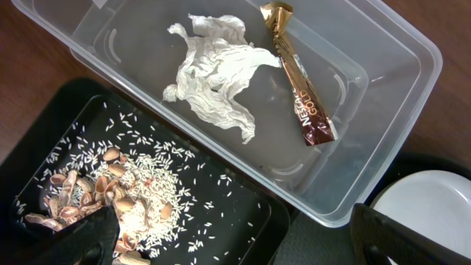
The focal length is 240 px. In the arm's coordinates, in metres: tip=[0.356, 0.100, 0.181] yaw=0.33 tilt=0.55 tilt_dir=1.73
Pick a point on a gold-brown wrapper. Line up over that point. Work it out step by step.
Gold-brown wrapper: at (319, 133)
Where the gripper would land: (218, 176)
Error right in the picture ~ 0.113 m
Error up in the picture ~ 0.050 m
Picture right, in the arm's axes = (cos(yaw), sin(yaw)) = (cos(0.33), sin(0.33)) = (0.946, 0.324)
Picture up, in the arm's axes = (-sin(yaw), cos(yaw)) = (-0.324, 0.946)
Move = error right * picture right + error up * picture up = 0.113 * (0.946, 0.324) + 0.050 * (-0.324, 0.946) = (0.091, 0.084) m
Goal = tip + move = (0.356, 0.100) + (0.091, 0.084) = (0.447, 0.184) m
Distance to move = sqrt(0.091**2 + 0.084**2) = 0.124 m
Lined up before the move (within 0.02 m)? 0.124 >= 0.02, so no
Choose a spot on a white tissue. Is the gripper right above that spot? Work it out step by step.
White tissue: at (223, 61)
Where the gripper would land: (218, 176)
Error right in the picture ~ 0.002 m
Error up in the picture ~ 0.119 m
Picture right, in the arm's axes = (cos(yaw), sin(yaw)) = (cos(0.33), sin(0.33)) = (0.946, 0.324)
Picture up, in the arm's axes = (-sin(yaw), cos(yaw)) = (-0.324, 0.946)
Move = error right * picture right + error up * picture up = 0.002 * (0.946, 0.324) + 0.119 * (-0.324, 0.946) = (-0.037, 0.113) m
Goal = tip + move = (0.356, 0.100) + (-0.037, 0.113) = (0.319, 0.213) m
Distance to move = sqrt((-0.037)**2 + 0.113**2) = 0.119 m
Lined up (within 0.02 m)? 0.119 >= 0.02, so no
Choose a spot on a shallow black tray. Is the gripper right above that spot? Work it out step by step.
Shallow black tray: at (76, 107)
Where the gripper would land: (218, 176)
Error right in the picture ~ -0.160 m
Error up in the picture ~ 0.075 m
Picture right, in the arm's axes = (cos(yaw), sin(yaw)) = (cos(0.33), sin(0.33)) = (0.946, 0.324)
Picture up, in the arm's axes = (-sin(yaw), cos(yaw)) = (-0.324, 0.946)
Move = error right * picture right + error up * picture up = -0.160 * (0.946, 0.324) + 0.075 * (-0.324, 0.946) = (-0.176, 0.019) m
Goal = tip + move = (0.356, 0.100) + (-0.176, 0.019) = (0.180, 0.119) m
Distance to move = sqrt((-0.176)**2 + 0.019**2) = 0.177 m
Lined up (within 0.02 m)? 0.177 >= 0.02, so no
